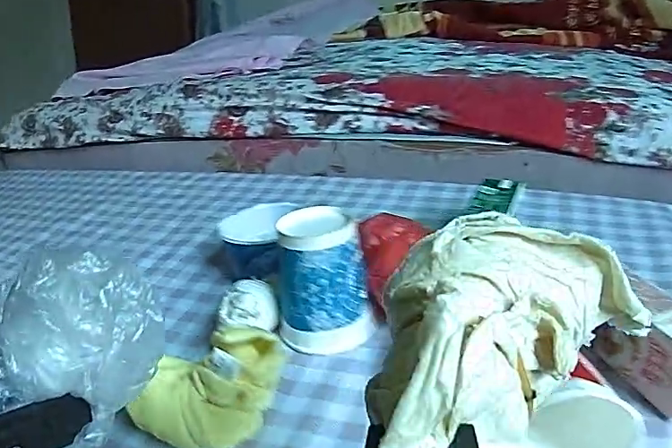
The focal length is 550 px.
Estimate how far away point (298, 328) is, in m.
0.370
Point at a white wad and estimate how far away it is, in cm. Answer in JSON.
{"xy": [249, 305], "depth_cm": 35.3}
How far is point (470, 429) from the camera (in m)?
0.119
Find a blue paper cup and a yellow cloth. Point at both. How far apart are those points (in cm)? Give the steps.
Blue paper cup: at (319, 280), depth: about 35.2 cm
Yellow cloth: at (212, 392), depth: about 28.2 cm
Gap in the image plane: about 7.9 cm
Depth gap = 35.2 - 28.2 = 7.0 cm
Distance = sqrt(gap in the image plane^2 + depth gap^2) = sqrt(7.9^2 + 7.0^2) = 10.6 cm
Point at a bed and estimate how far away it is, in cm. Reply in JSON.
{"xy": [588, 123], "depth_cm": 64.9}
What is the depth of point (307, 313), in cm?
36.2
